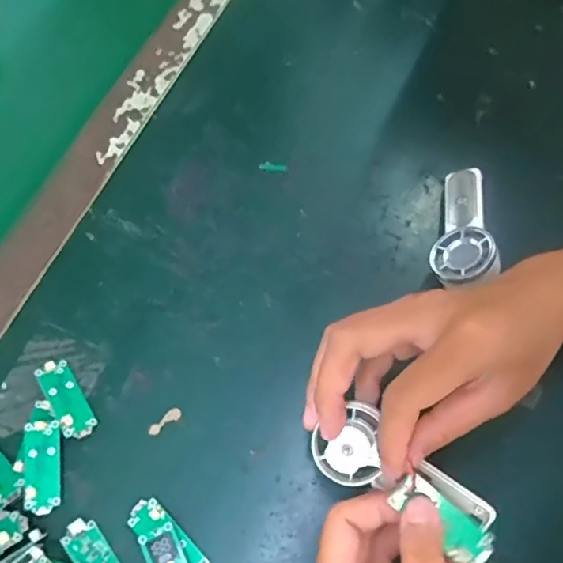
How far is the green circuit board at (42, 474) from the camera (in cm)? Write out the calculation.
Edge pixels: (39, 419), (39, 517)
Real size ≈ 5.6 cm
Size in the image = 517 - 419 = 98 px
Focal length ≈ 580 px
Depth = focal length × real size / size in the image = 580 × 5.6 / 98 = 33.1 cm
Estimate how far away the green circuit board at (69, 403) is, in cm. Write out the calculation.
Edge pixels: (45, 362), (84, 437)
Real size ≈ 5.1 cm
Size in the image = √((84 - 45)² + (437 - 362)²) = 85 px
Depth = focal length × real size / size in the image = 580 × 5.1 / 85 = 34.8 cm
